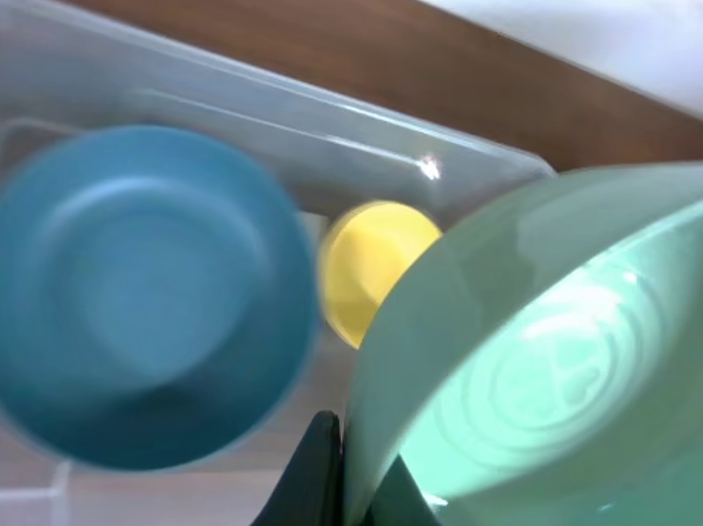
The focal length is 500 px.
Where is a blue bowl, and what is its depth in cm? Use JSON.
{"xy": [140, 292], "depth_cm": 33.3}
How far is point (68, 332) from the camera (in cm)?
30.5
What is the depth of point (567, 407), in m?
0.13
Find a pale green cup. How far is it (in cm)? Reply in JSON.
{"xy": [597, 379], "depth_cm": 12.6}
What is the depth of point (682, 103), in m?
0.66
